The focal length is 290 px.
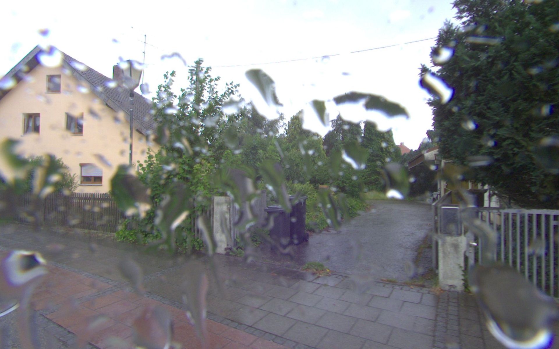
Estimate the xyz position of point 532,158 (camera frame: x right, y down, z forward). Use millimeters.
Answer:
(3133, -259, 3538)

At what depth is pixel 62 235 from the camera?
7776 mm

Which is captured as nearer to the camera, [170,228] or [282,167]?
[170,228]

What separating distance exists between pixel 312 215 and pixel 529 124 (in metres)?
6.05

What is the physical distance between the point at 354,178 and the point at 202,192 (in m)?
13.2

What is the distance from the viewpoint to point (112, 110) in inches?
598

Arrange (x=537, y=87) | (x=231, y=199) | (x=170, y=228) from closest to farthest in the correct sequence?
(x=537, y=87), (x=231, y=199), (x=170, y=228)

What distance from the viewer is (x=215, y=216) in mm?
5758

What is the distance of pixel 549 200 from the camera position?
452 centimetres

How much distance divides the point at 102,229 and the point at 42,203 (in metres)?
3.23

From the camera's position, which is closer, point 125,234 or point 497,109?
point 497,109

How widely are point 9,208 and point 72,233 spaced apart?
172 inches

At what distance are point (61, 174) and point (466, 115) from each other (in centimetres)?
1129

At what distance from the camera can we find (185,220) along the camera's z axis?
5.90 m

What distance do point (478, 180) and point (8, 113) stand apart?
21.9 meters

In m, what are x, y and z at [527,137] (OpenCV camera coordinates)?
(3.22, -0.53, 3.72)

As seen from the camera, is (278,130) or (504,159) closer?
(504,159)

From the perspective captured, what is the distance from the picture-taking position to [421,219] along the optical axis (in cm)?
942

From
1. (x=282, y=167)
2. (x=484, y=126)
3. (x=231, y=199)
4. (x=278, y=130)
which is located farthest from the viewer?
(x=278, y=130)

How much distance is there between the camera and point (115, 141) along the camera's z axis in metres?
15.1

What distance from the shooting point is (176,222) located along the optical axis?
6.16 meters

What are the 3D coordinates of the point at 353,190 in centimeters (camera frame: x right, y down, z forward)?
(477, 65, 1864)

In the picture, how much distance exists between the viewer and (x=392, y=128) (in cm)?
3898
